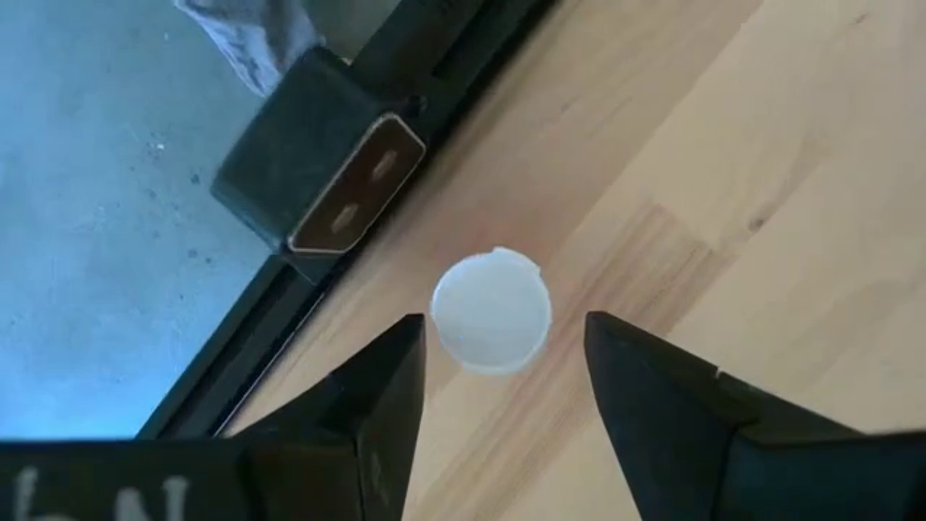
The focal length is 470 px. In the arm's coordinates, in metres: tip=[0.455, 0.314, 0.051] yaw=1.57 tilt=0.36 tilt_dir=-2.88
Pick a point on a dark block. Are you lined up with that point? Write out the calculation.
Dark block: pixel (320, 174)
Spot straight below the gripper: (505, 335)
Offset right in the picture: about -0.042 m
Offset up in the picture: about 0.037 m
Picture right, in the arm's axes = (cos(yaw), sin(yaw)) = (cos(1.57), sin(1.57)) = (0.001, 1.000)
Picture up, in the arm's axes = (-sin(yaw), cos(yaw)) = (-1.000, 0.001)
Move = offset right * picture right + offset up * picture up = -0.042 * (0.001, 1.000) + 0.037 * (-1.000, 0.001) = (-0.037, -0.042) m
Target = tip + move = (0.455, 0.314) + (-0.037, -0.042) = (0.418, 0.272) m
Distance to move = sqrt((-0.037)^2 + (-0.042)^2) = 0.056 m
Lined up (within 0.02 m)? 0.056 >= 0.02, so no
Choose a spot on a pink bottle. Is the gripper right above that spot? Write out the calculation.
Pink bottle: pixel (492, 310)
Spot straight below the gripper: (505, 335)
Offset right in the picture: about -0.003 m
Offset up in the picture: about 0.007 m
Picture right, in the arm's axes = (cos(yaw), sin(yaw)) = (cos(1.57), sin(1.57)) = (0.001, 1.000)
Picture up, in the arm's axes = (-sin(yaw), cos(yaw)) = (-1.000, 0.001)
Move = offset right * picture right + offset up * picture up = -0.003 * (0.001, 1.000) + 0.007 * (-1.000, 0.001) = (-0.007, -0.003) m
Target = tip + move = (0.455, 0.314) + (-0.007, -0.003) = (0.448, 0.311) m
Distance to move = sqrt((-0.007)^2 + (-0.003)^2) = 0.008 m
Lined up (within 0.02 m)? 0.008 < 0.02, so yes
